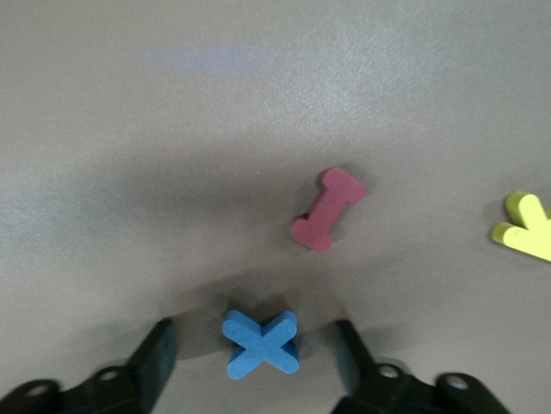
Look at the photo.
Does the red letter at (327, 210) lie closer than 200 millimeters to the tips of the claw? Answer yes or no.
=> Yes.
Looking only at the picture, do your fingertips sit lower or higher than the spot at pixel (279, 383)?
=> In the picture, the fingertips appear higher than the spot at pixel (279, 383).
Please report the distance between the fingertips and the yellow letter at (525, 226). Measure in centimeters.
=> I estimate 12.5 centimeters.
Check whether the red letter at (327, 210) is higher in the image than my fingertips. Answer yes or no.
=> Yes.
